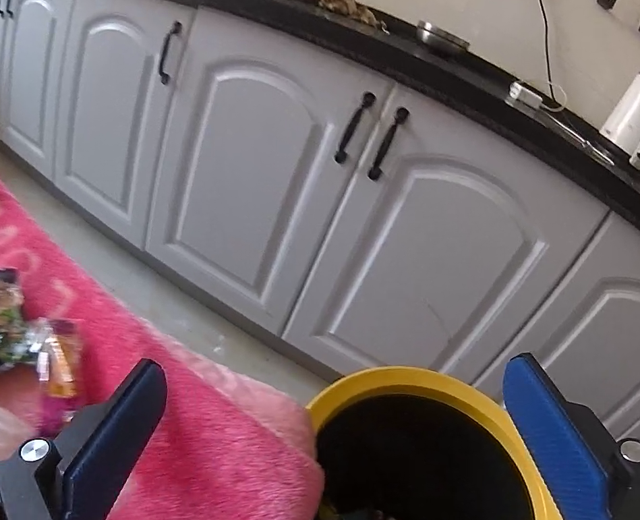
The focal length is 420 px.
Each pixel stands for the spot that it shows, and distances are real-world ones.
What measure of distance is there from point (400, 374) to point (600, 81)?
3.332ft

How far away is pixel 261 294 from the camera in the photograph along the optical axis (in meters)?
0.875

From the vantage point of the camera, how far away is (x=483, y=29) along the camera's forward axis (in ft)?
3.035

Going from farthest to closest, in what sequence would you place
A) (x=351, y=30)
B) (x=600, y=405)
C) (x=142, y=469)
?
(x=600, y=405)
(x=351, y=30)
(x=142, y=469)

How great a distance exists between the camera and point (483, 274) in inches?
26.02

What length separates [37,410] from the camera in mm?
180

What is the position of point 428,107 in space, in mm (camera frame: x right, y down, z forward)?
(161, -227, 576)

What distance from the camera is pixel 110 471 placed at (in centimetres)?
7.4

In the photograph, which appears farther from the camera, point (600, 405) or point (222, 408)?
point (600, 405)

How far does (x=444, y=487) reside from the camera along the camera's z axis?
1.338 ft

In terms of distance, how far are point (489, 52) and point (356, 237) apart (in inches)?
26.94

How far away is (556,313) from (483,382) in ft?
0.696

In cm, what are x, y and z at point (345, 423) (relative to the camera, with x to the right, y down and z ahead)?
(2.3, 15.0, 36.1)

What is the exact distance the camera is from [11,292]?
0.209 metres

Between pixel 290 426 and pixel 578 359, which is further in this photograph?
pixel 578 359

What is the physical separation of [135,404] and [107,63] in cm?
92.2

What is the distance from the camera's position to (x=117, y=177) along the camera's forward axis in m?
0.896

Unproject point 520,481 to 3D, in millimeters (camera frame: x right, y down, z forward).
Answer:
(198, 223, 337)

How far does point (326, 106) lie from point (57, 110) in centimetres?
76.2

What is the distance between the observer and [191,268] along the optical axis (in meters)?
0.927

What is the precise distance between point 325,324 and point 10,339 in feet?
2.239

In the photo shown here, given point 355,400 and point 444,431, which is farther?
point 444,431

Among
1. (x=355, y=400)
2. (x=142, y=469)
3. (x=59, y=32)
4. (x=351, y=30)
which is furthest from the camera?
(x=59, y=32)
